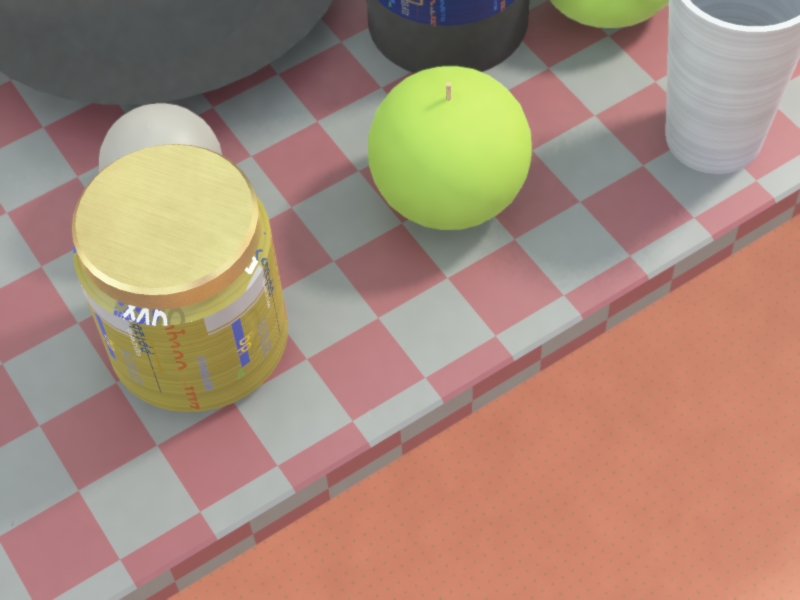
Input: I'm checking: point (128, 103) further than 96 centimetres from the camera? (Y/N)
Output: N
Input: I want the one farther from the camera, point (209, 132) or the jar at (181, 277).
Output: point (209, 132)
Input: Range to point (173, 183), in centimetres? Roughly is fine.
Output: about 64 centimetres
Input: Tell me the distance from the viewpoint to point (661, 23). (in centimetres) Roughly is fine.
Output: about 81 centimetres
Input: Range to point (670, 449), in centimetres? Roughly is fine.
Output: about 141 centimetres
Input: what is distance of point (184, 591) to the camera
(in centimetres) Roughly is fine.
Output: about 135 centimetres
